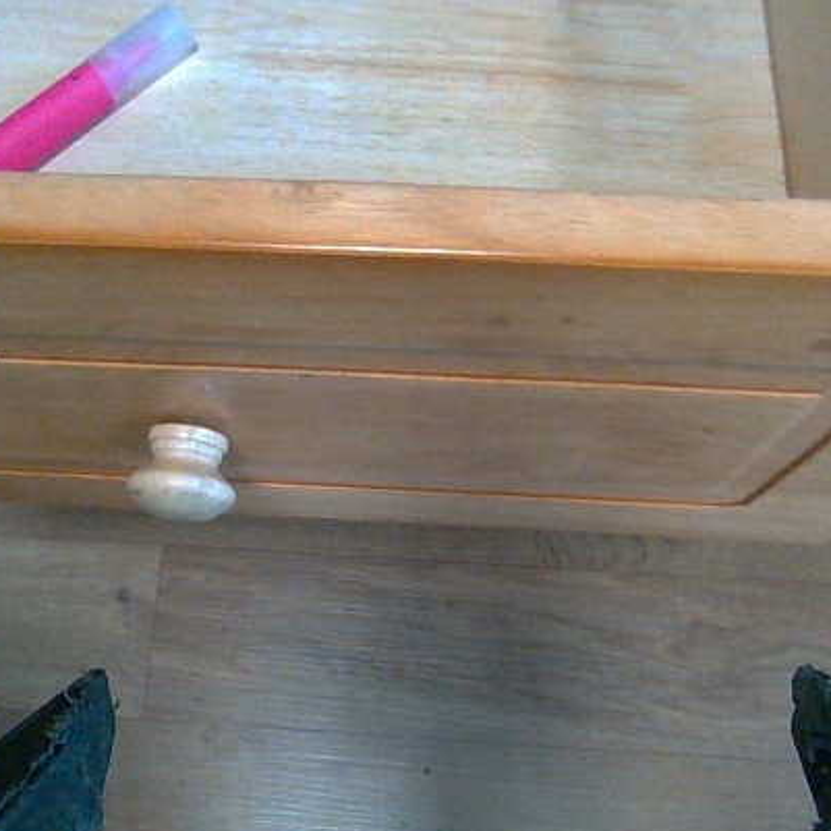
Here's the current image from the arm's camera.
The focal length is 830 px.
Hey, is the hand aimed at the knob to within about 1 inch? Return a boolean. -> False
Would the hand remain short of the knob following a 1.9 inches forward move along its axis? Return a boolean. -> True
